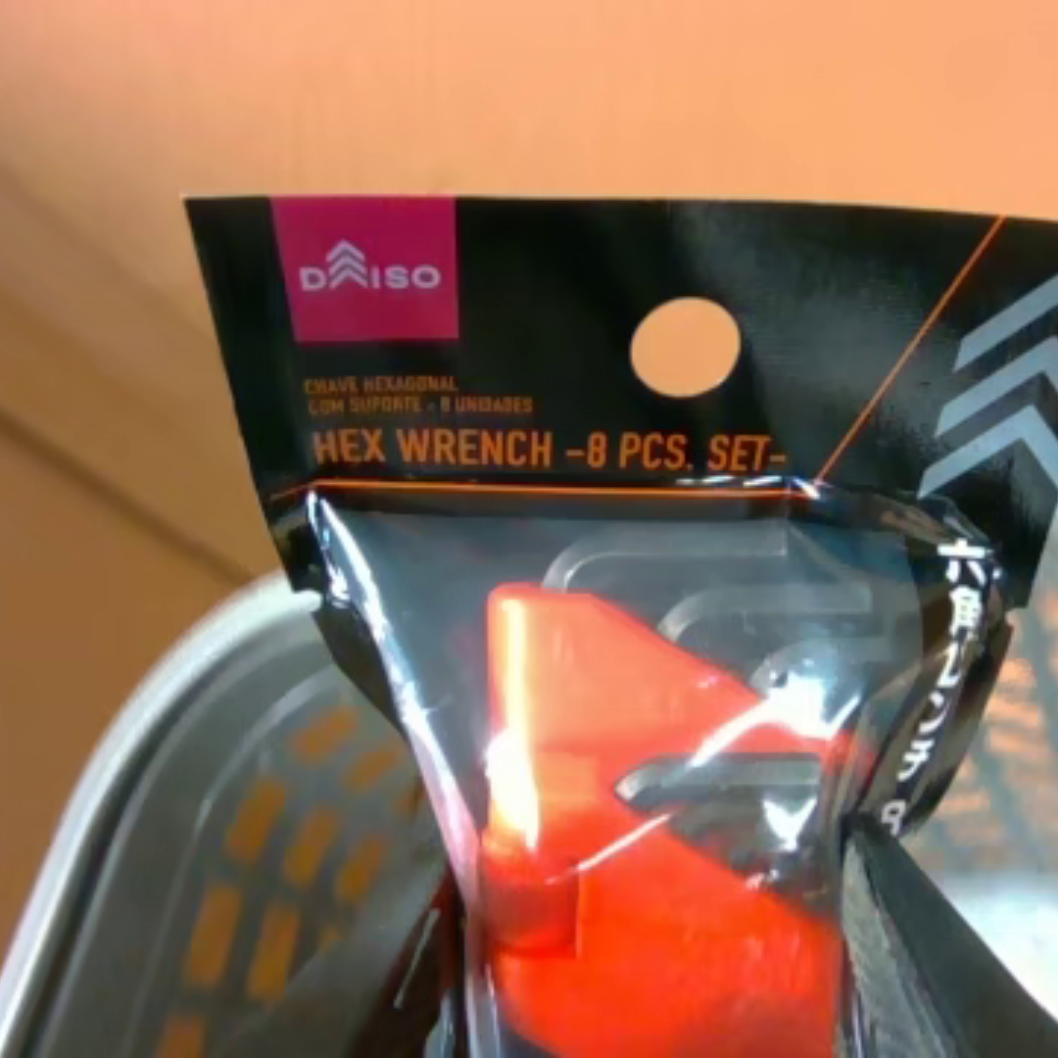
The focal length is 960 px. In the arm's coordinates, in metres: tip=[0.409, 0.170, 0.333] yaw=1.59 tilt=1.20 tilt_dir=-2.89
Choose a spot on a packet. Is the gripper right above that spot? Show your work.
Packet: pixel (697, 739)
Spot straight below the gripper: (653, 868)
Offset right in the image ~ 0.011 m
Offset up in the image ~ 0.007 m
Image right, in the arm's axes = (cos(yaw), sin(yaw)) = (cos(1.59), sin(1.59)) = (-0.019, 1.000)
Image up, in the arm's axes = (-sin(yaw), cos(yaw)) = (-1.000, -0.019)
Move = offset right * image right + offset up * image up = 0.011 * (-0.019, 1.000) + 0.007 * (-1.000, -0.019) = (-0.007, 0.011) m
Target = tip + move = (0.409, 0.170) + (-0.007, 0.011) = (0.402, 0.181) m
Length of the move = sqrt((-0.007)**2 + 0.011**2) = 0.013 m
Lined up (within 0.02 m)? 0.013 < 0.02, so yes
